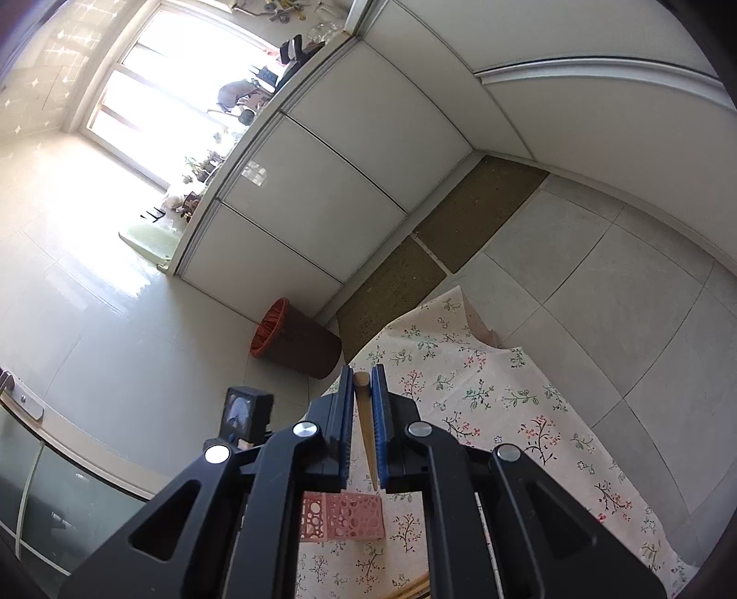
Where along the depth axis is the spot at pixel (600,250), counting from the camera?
47.7 cm.

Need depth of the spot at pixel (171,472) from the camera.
51.7 cm.

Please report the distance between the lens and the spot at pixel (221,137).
125.4 cm.

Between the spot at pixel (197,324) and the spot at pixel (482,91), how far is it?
123.1 cm.

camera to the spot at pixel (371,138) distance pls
89.5 cm.

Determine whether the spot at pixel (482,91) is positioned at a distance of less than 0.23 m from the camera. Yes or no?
No.

